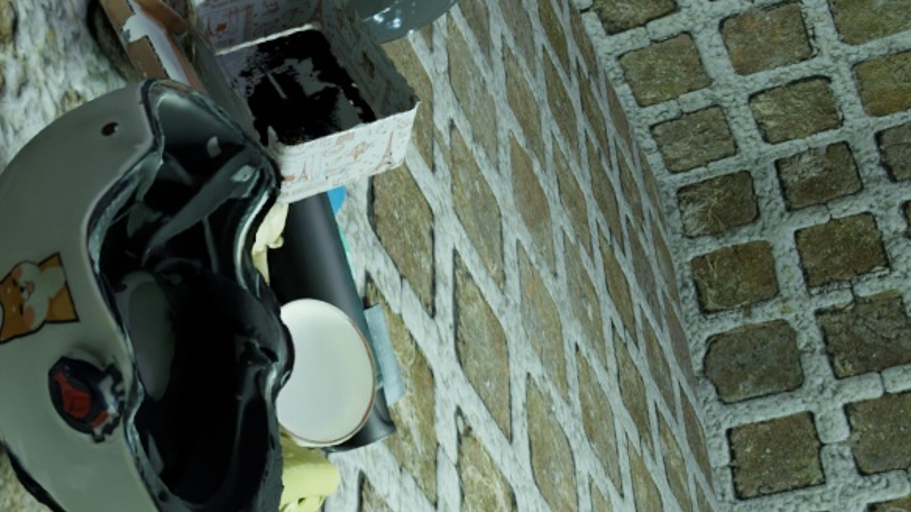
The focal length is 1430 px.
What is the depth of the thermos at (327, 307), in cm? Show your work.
Opposite edges: (324, 193), (339, 450)
True size across the line of sight ≈ 22.3 cm
Size in pixels = sqrt((339 - 324)^2 + (450 - 193)^2) = 257 px
Depth = focal length * true size / size in pixels = 1430 * 22.3 / 257 = 124.1 cm
